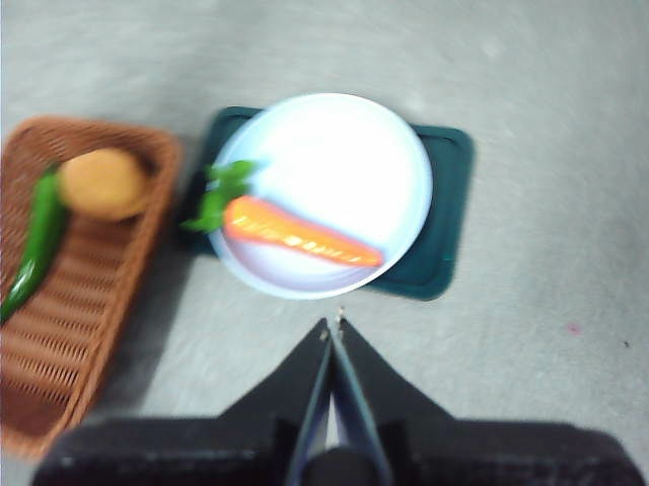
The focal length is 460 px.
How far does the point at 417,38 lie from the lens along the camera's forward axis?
1.506ft

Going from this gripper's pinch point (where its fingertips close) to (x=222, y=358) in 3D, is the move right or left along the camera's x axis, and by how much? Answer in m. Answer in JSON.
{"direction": "left", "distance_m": 0.097}

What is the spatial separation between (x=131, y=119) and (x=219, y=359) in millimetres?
284

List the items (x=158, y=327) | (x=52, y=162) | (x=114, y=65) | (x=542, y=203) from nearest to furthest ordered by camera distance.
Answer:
(x=542, y=203)
(x=158, y=327)
(x=52, y=162)
(x=114, y=65)

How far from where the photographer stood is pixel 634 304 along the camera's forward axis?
346 millimetres

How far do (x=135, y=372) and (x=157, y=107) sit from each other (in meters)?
0.278

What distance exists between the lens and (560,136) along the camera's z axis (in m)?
0.398

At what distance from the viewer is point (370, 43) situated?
46.9 centimetres

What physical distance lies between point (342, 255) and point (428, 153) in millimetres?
127

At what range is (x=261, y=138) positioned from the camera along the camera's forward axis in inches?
17.08

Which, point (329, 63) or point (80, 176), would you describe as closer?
point (80, 176)

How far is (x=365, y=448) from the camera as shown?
0.082 metres

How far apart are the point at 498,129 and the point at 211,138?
27.6 cm

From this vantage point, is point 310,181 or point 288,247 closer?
point 288,247

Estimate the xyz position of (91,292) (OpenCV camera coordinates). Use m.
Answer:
(-0.226, 0.047, 0.431)

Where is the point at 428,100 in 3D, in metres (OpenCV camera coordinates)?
(0.091, -0.134, 0.436)

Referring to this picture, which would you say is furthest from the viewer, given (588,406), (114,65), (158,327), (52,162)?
(114,65)

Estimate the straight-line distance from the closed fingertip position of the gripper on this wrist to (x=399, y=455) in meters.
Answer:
0.063

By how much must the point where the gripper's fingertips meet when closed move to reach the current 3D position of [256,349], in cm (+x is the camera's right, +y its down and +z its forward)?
(-6.7, 6.4, 27.3)

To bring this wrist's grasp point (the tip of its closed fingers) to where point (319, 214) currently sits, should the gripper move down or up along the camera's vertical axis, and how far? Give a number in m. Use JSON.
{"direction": "up", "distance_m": 0.055}

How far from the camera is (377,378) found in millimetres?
93

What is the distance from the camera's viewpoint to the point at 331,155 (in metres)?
0.427

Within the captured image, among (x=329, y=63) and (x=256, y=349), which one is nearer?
(x=256, y=349)

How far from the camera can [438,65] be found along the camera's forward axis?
0.445m

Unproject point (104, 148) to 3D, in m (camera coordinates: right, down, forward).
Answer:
(-0.217, -0.089, 0.438)

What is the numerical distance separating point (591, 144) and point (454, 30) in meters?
0.172

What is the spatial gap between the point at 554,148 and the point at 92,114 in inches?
18.82
